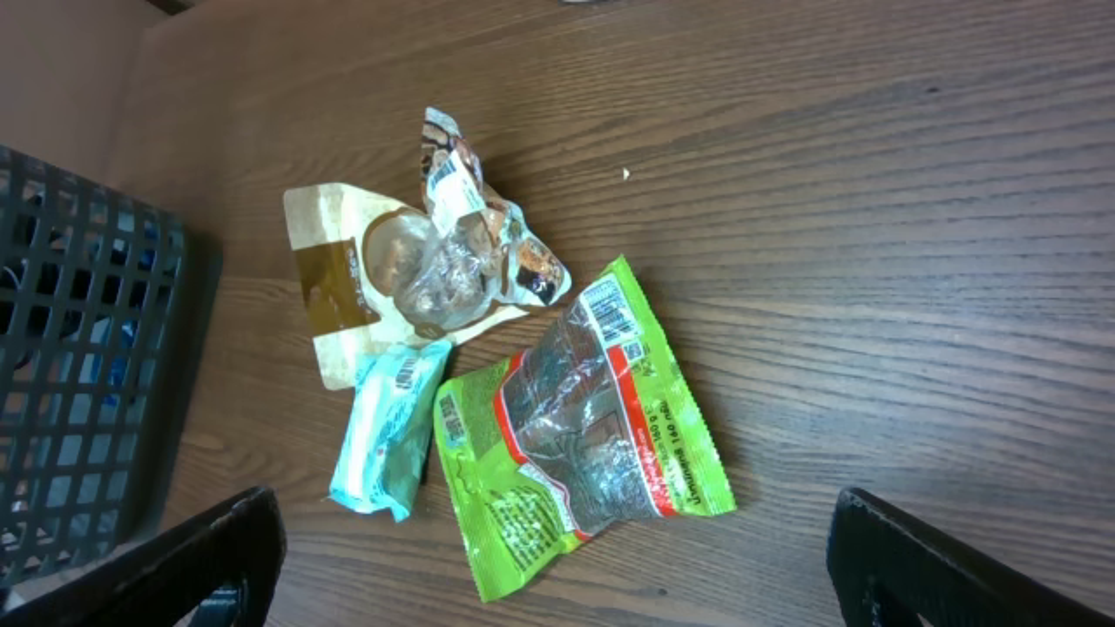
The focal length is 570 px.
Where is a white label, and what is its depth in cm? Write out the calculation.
Location: (601, 296)
Edges: (596, 283), (622, 341)
Apparent size = sqrt((622 - 596)^2 + (341 - 283)^2) = 64 px
Real size ≈ 3.8 cm
Depth = focal length * real size / apparent size = 570 * 3.8 / 64 = 33.8 cm
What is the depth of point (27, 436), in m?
0.468
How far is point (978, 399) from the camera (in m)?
0.253
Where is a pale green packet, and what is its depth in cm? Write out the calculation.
Location: (380, 460)
Edges: (368, 513), (407, 347)
Apparent size = sqrt((407 - 368)^2 + (513 - 347)^2) = 171 px
Real size ≈ 11.9 cm
Depth = focal length * real size / apparent size = 570 * 11.9 / 171 = 39.7 cm
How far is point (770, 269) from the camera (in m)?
0.310
